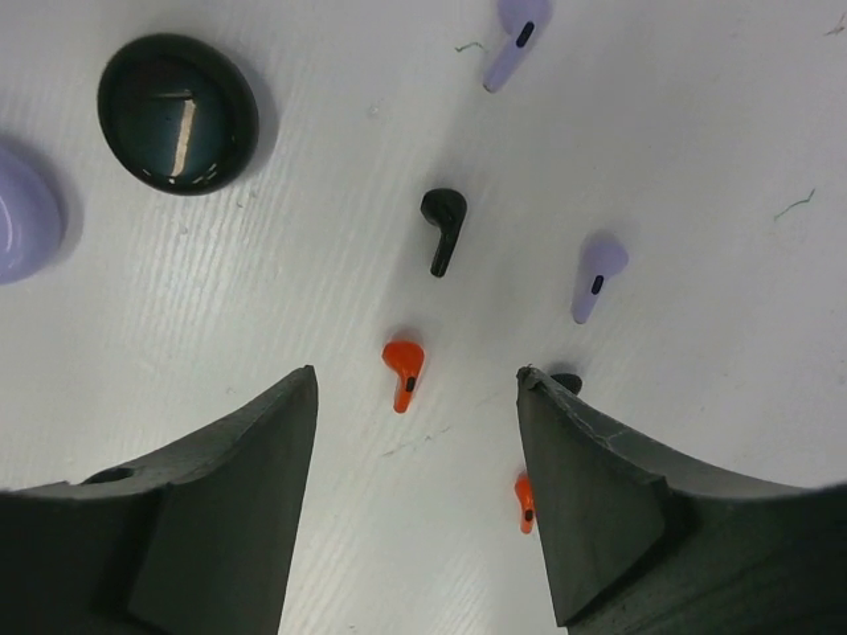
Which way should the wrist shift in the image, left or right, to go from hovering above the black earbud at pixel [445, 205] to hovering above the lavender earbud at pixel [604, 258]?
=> right
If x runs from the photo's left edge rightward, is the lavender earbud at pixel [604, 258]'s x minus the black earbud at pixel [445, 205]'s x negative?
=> no
